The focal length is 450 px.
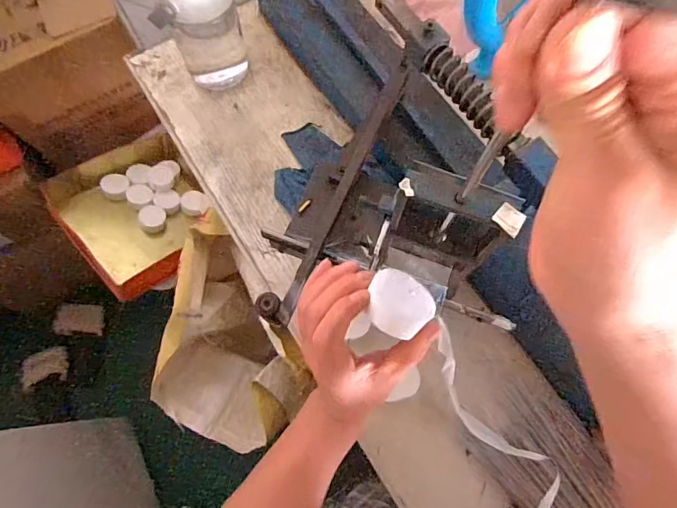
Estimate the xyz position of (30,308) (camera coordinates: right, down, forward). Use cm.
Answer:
(-74.3, 13.2, 107.4)

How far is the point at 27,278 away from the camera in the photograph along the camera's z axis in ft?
3.398

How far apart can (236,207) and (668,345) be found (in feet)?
1.491

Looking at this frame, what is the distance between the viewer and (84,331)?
1.187m

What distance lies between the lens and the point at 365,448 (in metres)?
0.438

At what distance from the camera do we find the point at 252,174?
1.808 ft

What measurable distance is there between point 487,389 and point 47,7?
865 millimetres

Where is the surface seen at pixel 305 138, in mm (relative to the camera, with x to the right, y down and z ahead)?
(-41, -145, 560)

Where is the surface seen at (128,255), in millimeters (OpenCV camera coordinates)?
(-399, 4, 846)

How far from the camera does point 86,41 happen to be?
0.758 metres

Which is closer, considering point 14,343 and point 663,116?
point 663,116

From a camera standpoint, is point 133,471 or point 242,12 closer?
point 242,12

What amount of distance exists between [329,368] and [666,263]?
211 mm

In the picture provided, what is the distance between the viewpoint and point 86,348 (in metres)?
1.203

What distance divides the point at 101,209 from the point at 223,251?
1.318 ft

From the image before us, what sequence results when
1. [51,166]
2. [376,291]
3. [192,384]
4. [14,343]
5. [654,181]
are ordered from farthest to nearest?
[14,343], [51,166], [192,384], [376,291], [654,181]

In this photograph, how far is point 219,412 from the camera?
587 millimetres

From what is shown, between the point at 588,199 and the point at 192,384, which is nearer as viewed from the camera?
the point at 588,199

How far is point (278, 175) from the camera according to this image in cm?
54.0

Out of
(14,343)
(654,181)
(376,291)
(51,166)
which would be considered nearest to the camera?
(654,181)

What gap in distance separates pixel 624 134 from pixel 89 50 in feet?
2.894

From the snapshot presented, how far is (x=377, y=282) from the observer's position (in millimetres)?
312

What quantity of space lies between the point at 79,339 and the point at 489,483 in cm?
112.5
